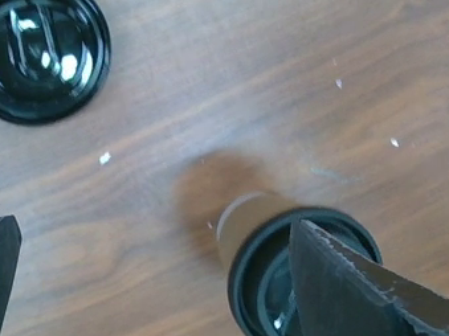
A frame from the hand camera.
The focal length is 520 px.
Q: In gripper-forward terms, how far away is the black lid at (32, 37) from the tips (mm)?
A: That'd be 173 mm.
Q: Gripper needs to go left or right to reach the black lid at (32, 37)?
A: Easy: left.
